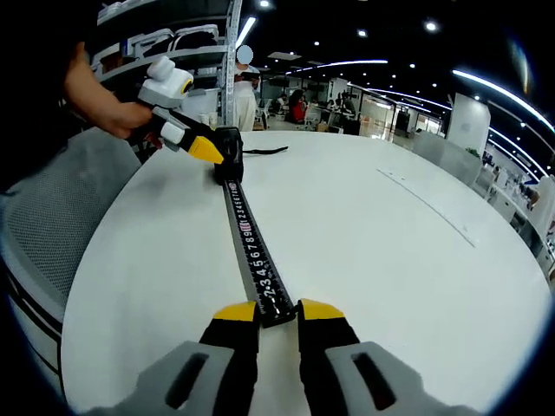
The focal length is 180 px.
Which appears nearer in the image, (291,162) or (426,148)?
(291,162)

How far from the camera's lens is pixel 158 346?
87 millimetres

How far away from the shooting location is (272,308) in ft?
0.367

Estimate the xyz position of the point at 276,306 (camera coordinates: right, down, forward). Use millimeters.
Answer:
(-3, 62, 113)

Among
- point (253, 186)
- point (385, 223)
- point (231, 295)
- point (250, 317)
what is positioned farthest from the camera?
point (253, 186)

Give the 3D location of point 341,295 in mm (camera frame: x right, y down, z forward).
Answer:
(51, 69, 141)

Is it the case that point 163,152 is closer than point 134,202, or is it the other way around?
point 134,202

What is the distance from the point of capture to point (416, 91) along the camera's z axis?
3459 millimetres

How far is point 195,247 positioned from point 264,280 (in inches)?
3.42

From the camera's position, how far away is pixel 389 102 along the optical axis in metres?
4.405

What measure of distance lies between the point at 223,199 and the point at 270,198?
68 millimetres

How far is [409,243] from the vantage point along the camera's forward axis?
0.643 ft

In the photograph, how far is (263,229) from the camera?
0.675 feet

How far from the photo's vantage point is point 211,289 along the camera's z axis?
0.453ft

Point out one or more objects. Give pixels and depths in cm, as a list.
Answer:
- blade (248, 243): 16.7 cm
- case (227, 144): 25.9 cm

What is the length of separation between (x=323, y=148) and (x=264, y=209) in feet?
1.215

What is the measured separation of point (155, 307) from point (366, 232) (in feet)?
0.784

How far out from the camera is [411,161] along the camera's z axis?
0.578 m
